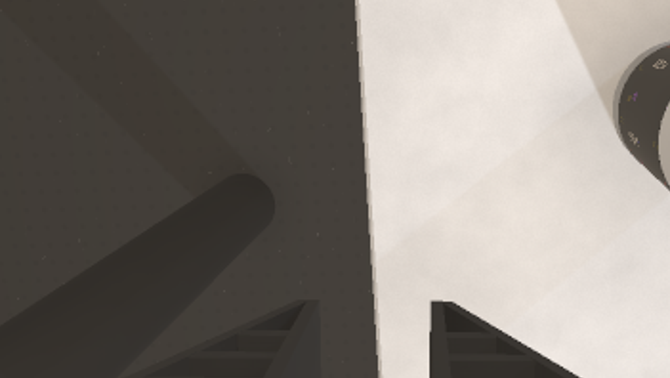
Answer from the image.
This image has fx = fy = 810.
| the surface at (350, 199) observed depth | 1138 mm. |
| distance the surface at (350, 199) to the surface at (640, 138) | 866 mm. |
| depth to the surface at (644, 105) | 274 mm. |
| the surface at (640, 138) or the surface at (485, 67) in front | The surface at (640, 138). |
